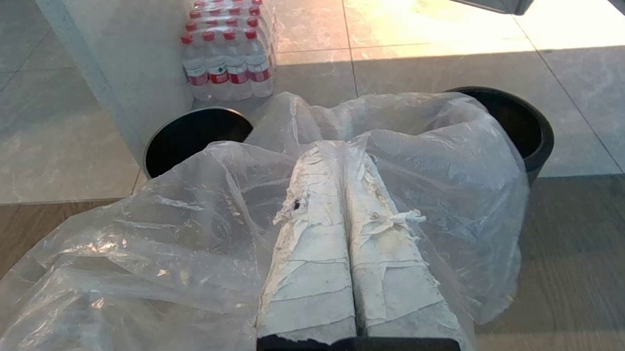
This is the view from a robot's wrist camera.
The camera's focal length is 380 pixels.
How far from the camera would you say the spot at <615, 75> is?
Answer:
118.3cm
For this image, determine the depth of the spot at <449, 4>.
Answer:
151.7cm
Where along the depth axis is the spot at <605, 134>, counting from the camera?
Answer:
102.5cm
From this vantage point, how far off is the spot at <458, 41>?
Answer:
133.9cm
Out of the spot at <78, 141> and the spot at <129, 26>, which one is the farther away?
Answer:
the spot at <78, 141>
